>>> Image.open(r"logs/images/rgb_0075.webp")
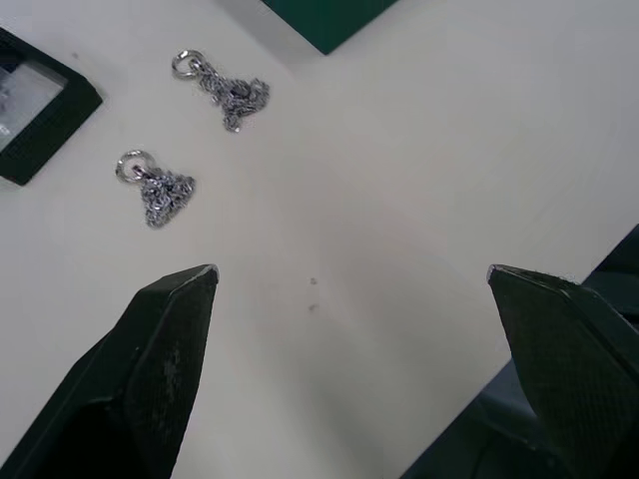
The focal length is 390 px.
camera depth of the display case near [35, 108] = 0.23 metres
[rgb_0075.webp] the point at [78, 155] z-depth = 0.24 metres
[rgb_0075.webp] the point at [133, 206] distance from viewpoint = 0.23 metres
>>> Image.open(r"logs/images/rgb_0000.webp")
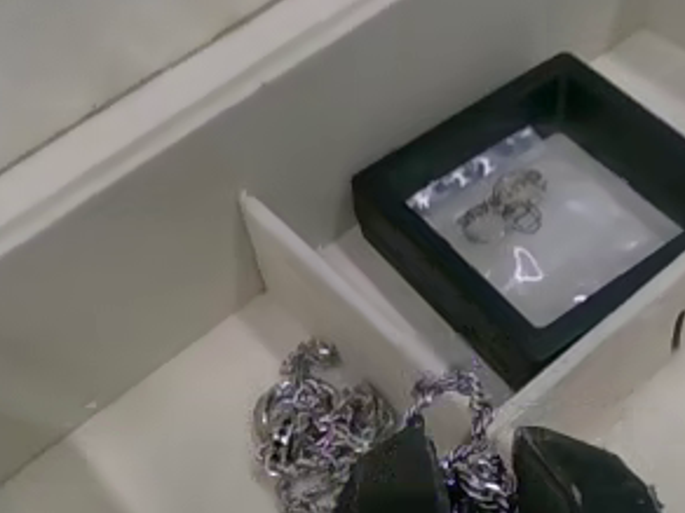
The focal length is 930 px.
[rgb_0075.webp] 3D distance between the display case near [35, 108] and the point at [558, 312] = 0.29 metres
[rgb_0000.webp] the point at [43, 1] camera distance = 0.18 metres
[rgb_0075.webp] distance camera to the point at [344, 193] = 0.22 metres
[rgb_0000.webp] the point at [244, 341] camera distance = 0.22 metres
